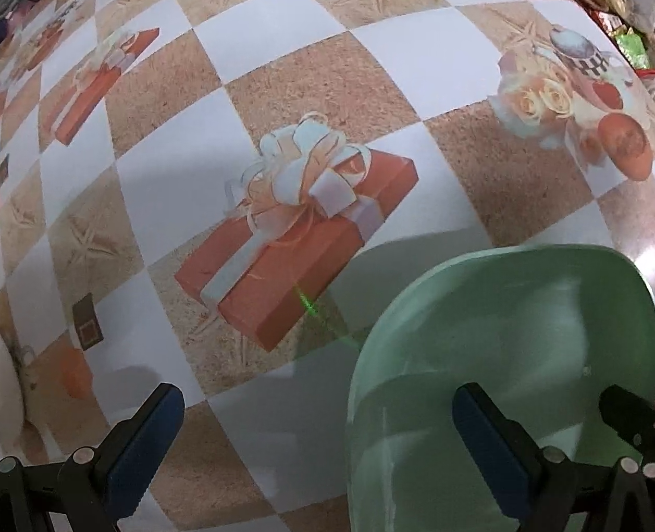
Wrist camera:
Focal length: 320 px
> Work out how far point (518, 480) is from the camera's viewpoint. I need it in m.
About 0.053 m from the camera.
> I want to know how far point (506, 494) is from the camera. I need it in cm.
Looks like 5.6 cm.
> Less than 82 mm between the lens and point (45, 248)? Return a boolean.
false
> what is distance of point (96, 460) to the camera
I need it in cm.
5.3 cm.
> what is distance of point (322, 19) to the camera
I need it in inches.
Depth: 5.6 in.
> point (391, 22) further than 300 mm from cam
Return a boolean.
false
